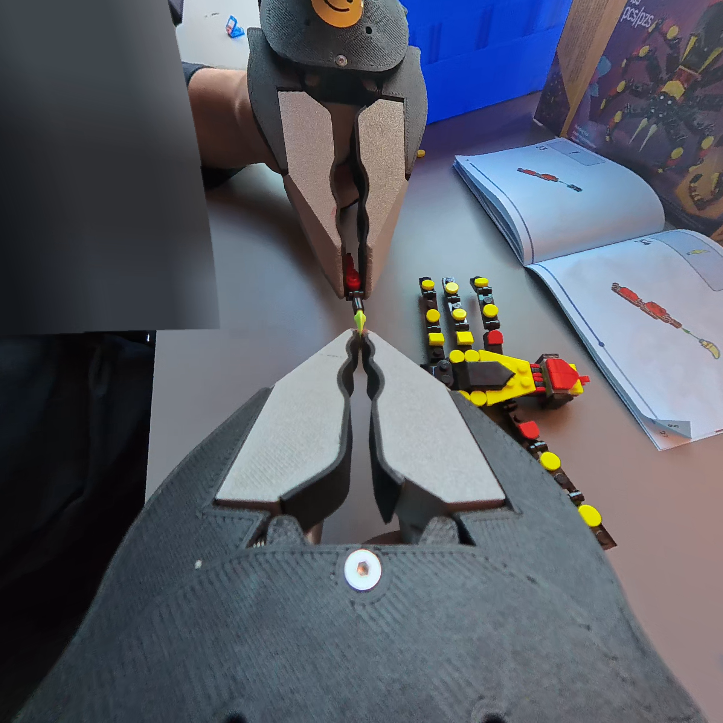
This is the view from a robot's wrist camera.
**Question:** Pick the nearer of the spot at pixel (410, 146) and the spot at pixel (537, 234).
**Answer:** spot at pixel (410, 146)

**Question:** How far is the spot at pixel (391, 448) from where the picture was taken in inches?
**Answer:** 3.0

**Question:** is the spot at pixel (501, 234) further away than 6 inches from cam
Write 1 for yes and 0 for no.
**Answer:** 1

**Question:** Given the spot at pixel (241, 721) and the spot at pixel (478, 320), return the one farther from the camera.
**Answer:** spot at pixel (478, 320)

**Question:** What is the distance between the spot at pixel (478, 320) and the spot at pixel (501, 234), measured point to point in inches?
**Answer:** 3.3

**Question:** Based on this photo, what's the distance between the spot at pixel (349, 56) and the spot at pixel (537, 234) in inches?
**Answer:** 6.1

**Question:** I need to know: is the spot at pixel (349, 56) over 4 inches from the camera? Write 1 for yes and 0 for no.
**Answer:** 1

